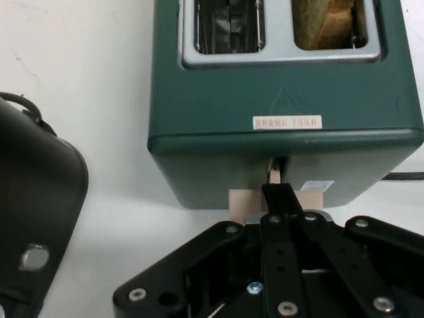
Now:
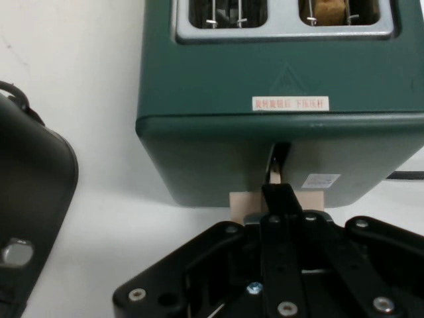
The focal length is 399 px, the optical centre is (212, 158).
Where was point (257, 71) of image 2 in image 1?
[257, 92]
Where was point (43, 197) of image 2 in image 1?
[57, 203]
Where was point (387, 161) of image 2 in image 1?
[376, 170]
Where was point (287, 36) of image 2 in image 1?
[284, 59]
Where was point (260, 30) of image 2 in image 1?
[259, 55]
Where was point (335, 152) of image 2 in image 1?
[329, 163]
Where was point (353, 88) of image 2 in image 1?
[343, 107]
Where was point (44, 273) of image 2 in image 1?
[58, 274]
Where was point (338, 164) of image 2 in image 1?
[332, 173]
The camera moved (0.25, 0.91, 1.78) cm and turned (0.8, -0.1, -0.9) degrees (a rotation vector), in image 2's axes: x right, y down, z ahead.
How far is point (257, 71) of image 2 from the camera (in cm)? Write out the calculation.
Same point in image 1: (257, 92)
Lens distortion: small
Without the rotation = (257, 92) rotated by (-0.8, 0.1, 0.9) degrees = (259, 98)
Parallax in y = 98 - 71 = 27 px
Pixels from centre = 98 - 158 = -60 px
Depth = (focal length * move down - pixels from centre * move ahead) / parallax = (399 * 0.91 - (-60) * 1.78) / 27 = (363.09 - (-106.8)) / 27 = 469.89 / 27 = 17.4 cm
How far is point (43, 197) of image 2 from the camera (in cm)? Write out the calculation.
Same point in image 1: (57, 203)
Lens distortion: small
Without the rotation = (57, 203) rotated by (-0.8, 0.1, 0.9) degrees = (57, 206)
Parallax in x = 57 - 43 = 14 px
Pixels from centre = 57 - 212 = -155 px
Depth = (focal length * move right - pixels from centre * move ahead) / parallax = (399 * 0.25 - (-155) * 1.78) / 14 = (99.75 - (-275.9)) / 14 = 375.65 / 14 = 26.8 cm
